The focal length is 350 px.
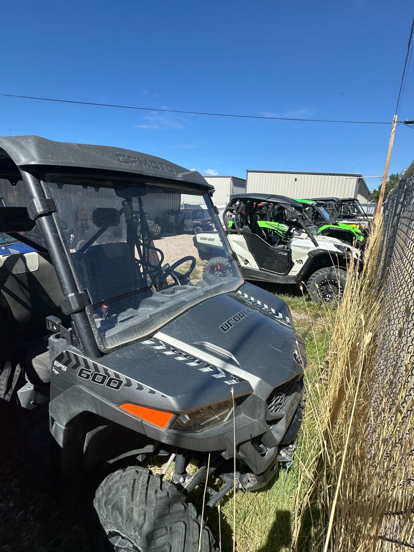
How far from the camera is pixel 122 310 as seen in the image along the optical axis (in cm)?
184

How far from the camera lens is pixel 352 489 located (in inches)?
59.5

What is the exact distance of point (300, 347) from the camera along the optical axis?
224 cm

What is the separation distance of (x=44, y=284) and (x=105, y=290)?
138cm

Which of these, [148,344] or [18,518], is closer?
[148,344]

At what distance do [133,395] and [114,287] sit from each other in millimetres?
674

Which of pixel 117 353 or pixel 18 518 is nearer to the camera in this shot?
pixel 117 353

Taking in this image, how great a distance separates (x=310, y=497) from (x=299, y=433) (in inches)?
21.4

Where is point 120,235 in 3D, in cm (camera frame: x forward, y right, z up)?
(207, -53, 25)

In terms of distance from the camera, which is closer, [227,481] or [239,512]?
[227,481]

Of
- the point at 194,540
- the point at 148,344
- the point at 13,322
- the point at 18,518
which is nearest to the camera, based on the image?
the point at 194,540

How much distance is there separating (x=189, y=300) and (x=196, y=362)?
61cm

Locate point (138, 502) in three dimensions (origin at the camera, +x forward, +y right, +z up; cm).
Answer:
(148, -30, -98)

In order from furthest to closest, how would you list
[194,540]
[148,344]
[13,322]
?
[13,322]
[148,344]
[194,540]

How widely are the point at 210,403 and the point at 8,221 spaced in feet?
5.35

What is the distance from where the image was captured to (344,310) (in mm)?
3119

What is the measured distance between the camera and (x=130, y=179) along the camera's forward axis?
1.97 metres

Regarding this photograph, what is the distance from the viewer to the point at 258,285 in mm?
7611

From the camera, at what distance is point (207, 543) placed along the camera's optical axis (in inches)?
56.3

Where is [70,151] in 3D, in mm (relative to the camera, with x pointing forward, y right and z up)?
(1640, -669, 606)

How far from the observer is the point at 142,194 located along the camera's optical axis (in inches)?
82.7

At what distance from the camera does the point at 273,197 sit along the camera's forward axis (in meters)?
6.62

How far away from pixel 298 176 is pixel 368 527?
27.9 m
